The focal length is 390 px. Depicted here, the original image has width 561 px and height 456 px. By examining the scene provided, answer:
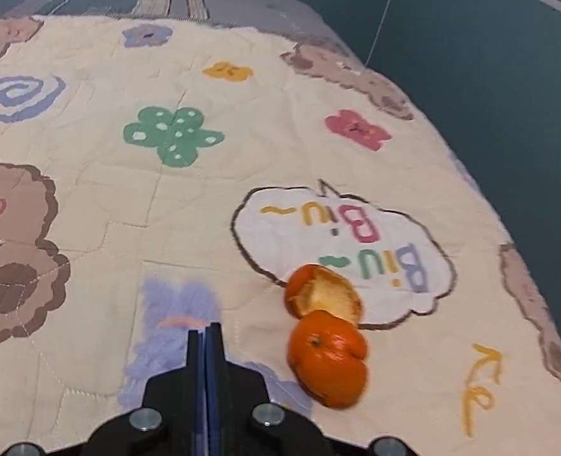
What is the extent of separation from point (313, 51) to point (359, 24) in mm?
1124

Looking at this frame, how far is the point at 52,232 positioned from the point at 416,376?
0.909 feet

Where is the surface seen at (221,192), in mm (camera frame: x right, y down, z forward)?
(-49, -30, 321)

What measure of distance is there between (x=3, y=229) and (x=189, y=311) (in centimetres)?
15.1

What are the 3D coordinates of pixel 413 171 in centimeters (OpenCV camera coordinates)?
(15.6, -6.5, 43.2)

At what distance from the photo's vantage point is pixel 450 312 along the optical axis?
0.297 m

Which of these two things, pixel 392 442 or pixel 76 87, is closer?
pixel 392 442

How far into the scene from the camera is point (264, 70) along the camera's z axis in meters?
0.504

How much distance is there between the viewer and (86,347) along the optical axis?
0.197m

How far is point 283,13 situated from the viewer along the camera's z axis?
1070 millimetres

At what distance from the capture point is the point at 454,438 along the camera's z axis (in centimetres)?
21.6

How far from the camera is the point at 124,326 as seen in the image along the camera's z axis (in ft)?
0.706

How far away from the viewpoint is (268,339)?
0.792 ft

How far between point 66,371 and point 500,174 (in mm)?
1006

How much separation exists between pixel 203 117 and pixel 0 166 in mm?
207

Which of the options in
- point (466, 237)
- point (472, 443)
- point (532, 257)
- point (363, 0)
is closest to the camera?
point (472, 443)

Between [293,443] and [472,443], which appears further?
[472,443]

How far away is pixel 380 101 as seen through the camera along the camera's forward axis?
54.1cm

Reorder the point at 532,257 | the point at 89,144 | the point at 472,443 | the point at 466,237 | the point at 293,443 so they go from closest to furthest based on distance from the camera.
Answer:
the point at 293,443 < the point at 472,443 < the point at 89,144 < the point at 466,237 < the point at 532,257

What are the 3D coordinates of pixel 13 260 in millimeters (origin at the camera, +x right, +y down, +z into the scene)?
(-177, 21, 217)

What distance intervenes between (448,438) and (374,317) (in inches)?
4.12

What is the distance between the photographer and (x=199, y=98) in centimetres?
41.4

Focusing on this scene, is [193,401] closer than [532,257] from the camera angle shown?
Yes
